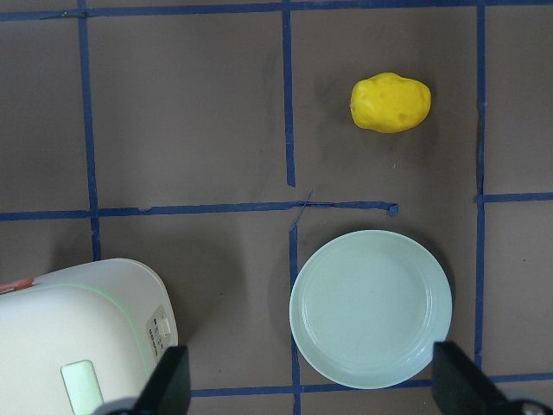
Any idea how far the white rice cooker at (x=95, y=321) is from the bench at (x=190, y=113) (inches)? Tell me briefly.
Around 10.4 inches, point to point.
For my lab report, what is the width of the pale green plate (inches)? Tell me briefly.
That'd be about 7.9 inches.
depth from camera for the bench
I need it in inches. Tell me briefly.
I'd estimate 19.0 inches.
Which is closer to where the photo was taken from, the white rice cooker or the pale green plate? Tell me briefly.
The white rice cooker is closer.
